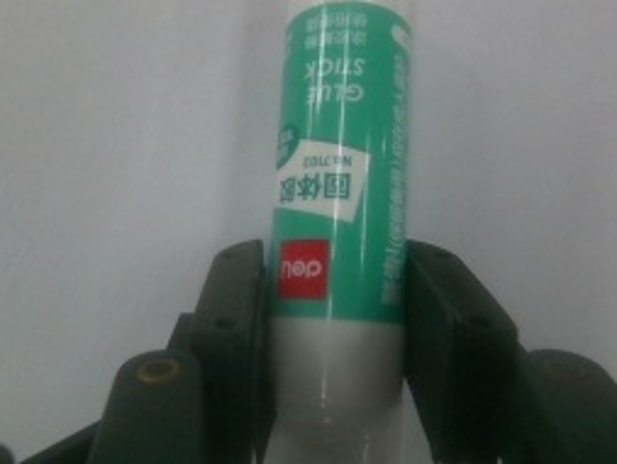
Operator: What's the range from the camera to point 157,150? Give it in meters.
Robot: 0.116 meters
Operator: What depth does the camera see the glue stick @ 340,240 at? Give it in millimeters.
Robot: 84 millimeters
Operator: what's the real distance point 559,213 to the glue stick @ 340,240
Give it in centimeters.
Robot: 6.1 centimeters
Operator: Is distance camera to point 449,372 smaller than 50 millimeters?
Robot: no
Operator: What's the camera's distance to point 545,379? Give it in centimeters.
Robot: 6.7 centimeters
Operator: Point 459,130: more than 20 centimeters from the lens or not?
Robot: no
